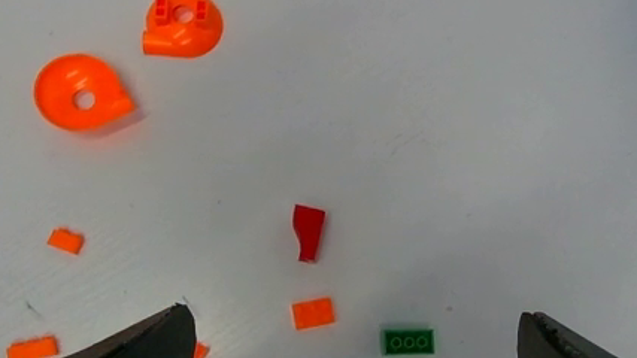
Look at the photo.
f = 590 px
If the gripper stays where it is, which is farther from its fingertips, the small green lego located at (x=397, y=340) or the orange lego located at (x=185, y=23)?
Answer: The orange lego
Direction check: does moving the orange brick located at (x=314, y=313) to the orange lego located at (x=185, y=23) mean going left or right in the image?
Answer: Left
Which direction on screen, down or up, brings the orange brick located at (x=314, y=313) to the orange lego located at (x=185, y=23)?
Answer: Up
